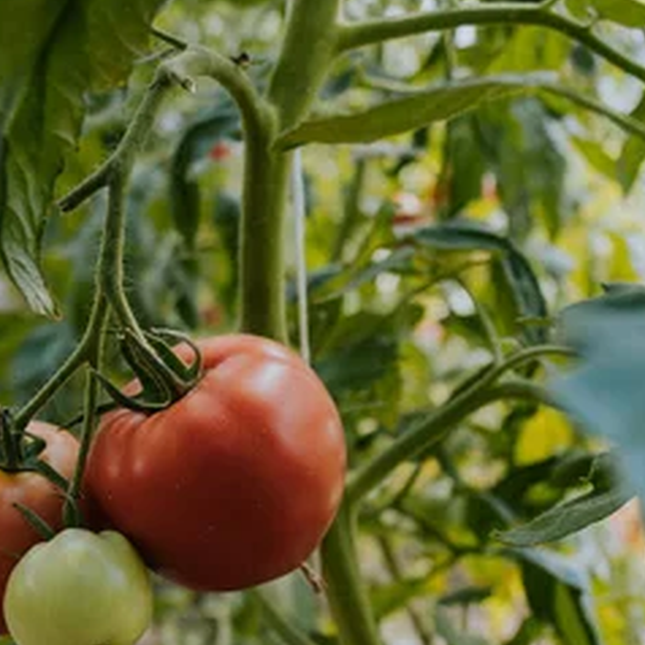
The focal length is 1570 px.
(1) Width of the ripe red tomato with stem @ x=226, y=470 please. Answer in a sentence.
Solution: A gripper closing on the ripe red tomato with stem @ x=226, y=470 needs an opening of about 7.5 cm.
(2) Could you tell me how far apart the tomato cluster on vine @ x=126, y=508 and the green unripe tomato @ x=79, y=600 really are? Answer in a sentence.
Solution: Going straight from the tomato cluster on vine @ x=126, y=508 to the green unripe tomato @ x=79, y=600 covers 3.9 cm.
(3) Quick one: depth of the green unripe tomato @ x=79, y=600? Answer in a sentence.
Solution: The distance from the camera to the green unripe tomato @ x=79, y=600 comes out to 45.6 cm.
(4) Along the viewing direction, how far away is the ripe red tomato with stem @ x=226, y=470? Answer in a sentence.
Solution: The range from the camera to the ripe red tomato with stem @ x=226, y=470 is 47.5 cm.
